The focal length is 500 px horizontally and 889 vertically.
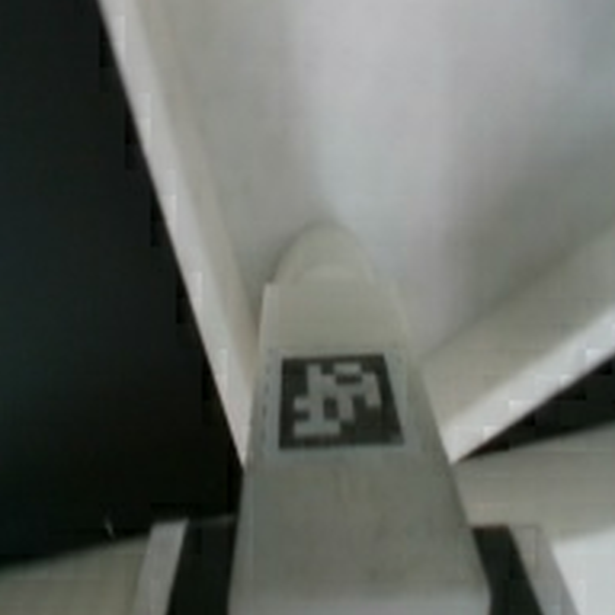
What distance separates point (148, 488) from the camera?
16.1 centimetres

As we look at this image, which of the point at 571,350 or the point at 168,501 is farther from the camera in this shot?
the point at 168,501

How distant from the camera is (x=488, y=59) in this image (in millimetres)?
135

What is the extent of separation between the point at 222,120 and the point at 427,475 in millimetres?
90

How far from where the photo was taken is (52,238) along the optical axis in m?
0.146

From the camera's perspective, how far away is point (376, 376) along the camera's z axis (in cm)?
8.4

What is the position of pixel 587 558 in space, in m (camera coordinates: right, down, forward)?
(0.074, 0.037, 0.134)

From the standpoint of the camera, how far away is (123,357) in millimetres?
153

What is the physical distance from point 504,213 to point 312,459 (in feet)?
0.310

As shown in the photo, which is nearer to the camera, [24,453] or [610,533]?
[610,533]

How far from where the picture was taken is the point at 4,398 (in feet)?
0.509

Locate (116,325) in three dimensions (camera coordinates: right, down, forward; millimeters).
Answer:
(-57, 3, 151)

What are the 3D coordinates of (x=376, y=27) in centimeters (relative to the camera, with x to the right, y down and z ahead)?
(1.8, -4.2, 13.3)

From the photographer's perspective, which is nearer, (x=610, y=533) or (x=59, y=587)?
(x=610, y=533)

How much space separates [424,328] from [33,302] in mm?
115

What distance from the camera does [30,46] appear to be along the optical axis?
136mm

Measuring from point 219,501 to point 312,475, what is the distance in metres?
0.100

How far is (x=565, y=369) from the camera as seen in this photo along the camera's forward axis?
12.3 centimetres

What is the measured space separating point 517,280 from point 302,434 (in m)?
0.096

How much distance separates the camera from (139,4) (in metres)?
0.109

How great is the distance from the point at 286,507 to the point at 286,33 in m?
0.087
